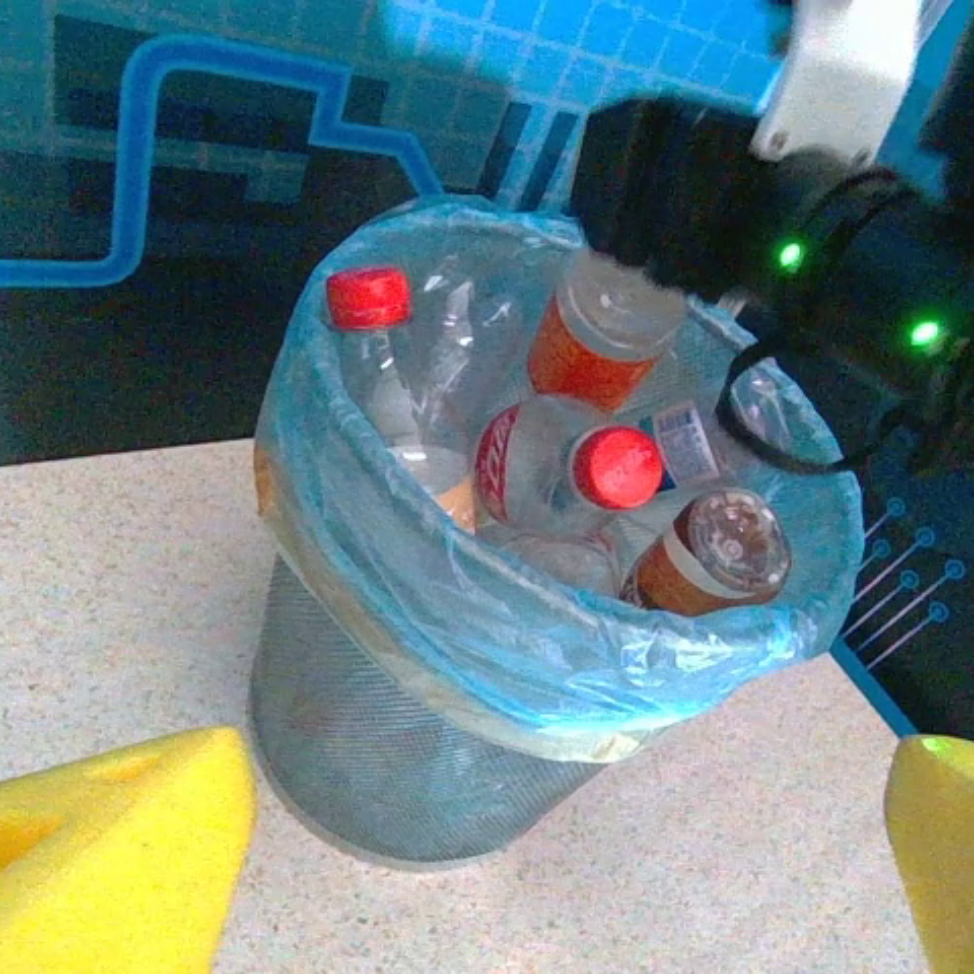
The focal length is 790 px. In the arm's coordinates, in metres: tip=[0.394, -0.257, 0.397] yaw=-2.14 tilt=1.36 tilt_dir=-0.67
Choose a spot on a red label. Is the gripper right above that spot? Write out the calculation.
Red label: at (490, 461)
Where the gripper would land: below the picture
Error right in the picture ~ 0.024 m
Error up in the picture ~ 0.223 m
Picture right, in the arm's axes = (cos(yaw), sin(yaw)) = (cos(-2.14), sin(-2.14)) = (-0.539, -0.842)
Picture up, in the arm's axes = (-sin(yaw), cos(yaw)) = (0.842, -0.539)
Move = error right * picture right + error up * picture up = 0.024 * (-0.539, -0.842) + 0.223 * (0.842, -0.539) = (0.175, -0.140) m
Target = tip + move = (0.394, -0.257) + (0.175, -0.140) = (0.569, -0.397) m
Length of the move = sqrt(0.175**2 + (-0.140)**2) = 0.224 m
Lined up (within 0.02 m)? 0.224 >= 0.02, so no
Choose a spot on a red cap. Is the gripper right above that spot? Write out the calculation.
Red cap: at (368, 299)
Where the gripper would land: below the picture
Error right in the picture ~ -0.047 m
Error up in the picture ~ 0.214 m
Picture right, in the arm's axes = (cos(yaw), sin(yaw)) = (cos(-2.14), sin(-2.14)) = (-0.539, -0.842)
Picture up, in the arm's axes = (-sin(yaw), cos(yaw)) = (0.842, -0.539)
Move = error right * picture right + error up * picture up = -0.047 * (-0.539, -0.842) + 0.214 * (0.842, -0.539) = (0.206, -0.076) m
Target = tip + move = (0.394, -0.257) + (0.206, -0.076) = (0.600, -0.333) m
Length of the move = sqrt(0.206**2 + (-0.076)**2) = 0.220 m
Lined up (within 0.02 m)? 0.220 >= 0.02, so no
